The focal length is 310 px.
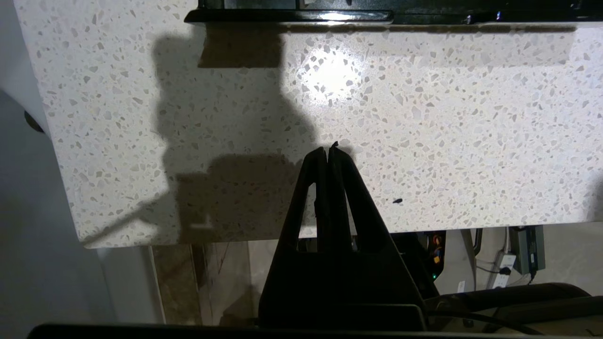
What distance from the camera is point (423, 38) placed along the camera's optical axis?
0.176m

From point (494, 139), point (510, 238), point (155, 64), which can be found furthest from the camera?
point (510, 238)

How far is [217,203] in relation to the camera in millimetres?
199

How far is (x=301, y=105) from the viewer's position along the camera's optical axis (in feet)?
0.601

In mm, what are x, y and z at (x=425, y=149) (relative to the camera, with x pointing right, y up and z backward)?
(80, 15, -197)

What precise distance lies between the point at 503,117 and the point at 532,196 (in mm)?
64

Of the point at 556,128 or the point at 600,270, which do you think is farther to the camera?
the point at 600,270

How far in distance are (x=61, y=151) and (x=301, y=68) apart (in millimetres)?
152

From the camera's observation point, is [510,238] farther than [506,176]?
Yes

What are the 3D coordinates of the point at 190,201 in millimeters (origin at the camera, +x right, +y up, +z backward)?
(-72, -18, -197)

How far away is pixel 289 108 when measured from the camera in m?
0.183

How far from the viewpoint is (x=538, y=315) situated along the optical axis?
352 millimetres

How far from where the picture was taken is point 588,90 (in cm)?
19.1

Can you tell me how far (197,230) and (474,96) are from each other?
0.197 m

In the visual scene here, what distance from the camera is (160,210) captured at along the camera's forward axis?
19.8 cm

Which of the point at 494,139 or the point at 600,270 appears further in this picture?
the point at 600,270

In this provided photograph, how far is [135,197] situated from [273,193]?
88mm

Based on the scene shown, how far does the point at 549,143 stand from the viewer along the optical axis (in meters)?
0.200

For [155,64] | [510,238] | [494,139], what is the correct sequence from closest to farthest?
[155,64] < [494,139] < [510,238]

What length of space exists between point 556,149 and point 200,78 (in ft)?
0.765

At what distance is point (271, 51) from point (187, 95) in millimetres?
54

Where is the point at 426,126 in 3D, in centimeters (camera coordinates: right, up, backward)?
(7.8, 2.9, -19.2)

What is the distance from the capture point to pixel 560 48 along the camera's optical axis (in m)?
0.183
